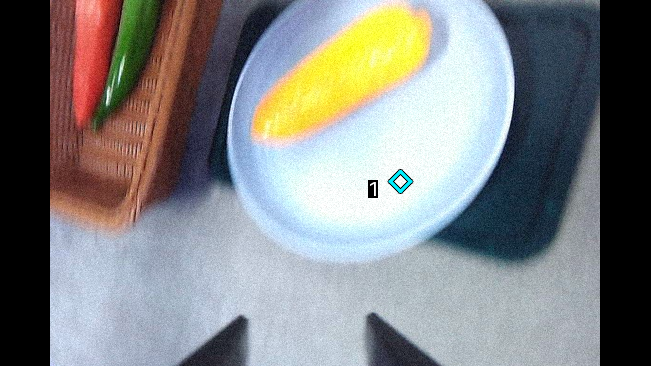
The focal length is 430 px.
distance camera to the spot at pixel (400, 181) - 0.290 meters
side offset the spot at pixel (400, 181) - right 0.065 meters
